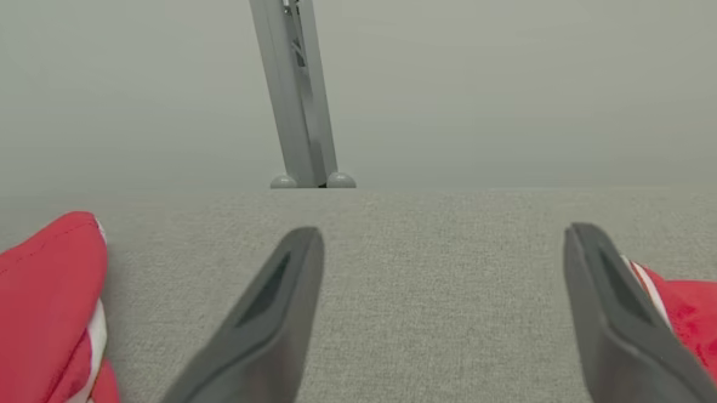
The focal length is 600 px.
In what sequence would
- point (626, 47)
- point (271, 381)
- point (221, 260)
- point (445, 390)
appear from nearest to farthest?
1. point (271, 381)
2. point (445, 390)
3. point (221, 260)
4. point (626, 47)

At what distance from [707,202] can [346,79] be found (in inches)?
17.79

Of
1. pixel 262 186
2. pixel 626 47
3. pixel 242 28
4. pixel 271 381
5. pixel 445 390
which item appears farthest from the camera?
pixel 262 186

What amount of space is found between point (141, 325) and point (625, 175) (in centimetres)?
58.6

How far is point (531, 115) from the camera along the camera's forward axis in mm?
718

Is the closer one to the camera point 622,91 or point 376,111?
point 622,91

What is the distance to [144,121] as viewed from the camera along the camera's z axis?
0.84 m

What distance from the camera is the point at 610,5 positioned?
2.054 feet

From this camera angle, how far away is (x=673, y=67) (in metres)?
0.64

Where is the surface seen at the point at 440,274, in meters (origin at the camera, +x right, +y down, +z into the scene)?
(0.051, 0.046, 0.375)

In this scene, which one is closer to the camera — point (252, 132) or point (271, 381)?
point (271, 381)

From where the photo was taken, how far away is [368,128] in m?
0.78

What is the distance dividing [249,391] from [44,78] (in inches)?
34.50

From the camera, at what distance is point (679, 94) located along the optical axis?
658mm

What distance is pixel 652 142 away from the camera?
0.70 meters

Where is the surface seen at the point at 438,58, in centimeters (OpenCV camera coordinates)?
(9.6, -17.1, 70.9)

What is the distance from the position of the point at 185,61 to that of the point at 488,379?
2.031 ft

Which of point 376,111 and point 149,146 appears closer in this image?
point 376,111

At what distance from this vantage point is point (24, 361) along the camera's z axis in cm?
31.3

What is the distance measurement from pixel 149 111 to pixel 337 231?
1.616ft

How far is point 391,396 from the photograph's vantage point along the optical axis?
294mm

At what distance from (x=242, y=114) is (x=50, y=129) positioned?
0.28 metres

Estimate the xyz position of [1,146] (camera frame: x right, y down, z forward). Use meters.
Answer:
(-0.505, -0.080, 0.914)
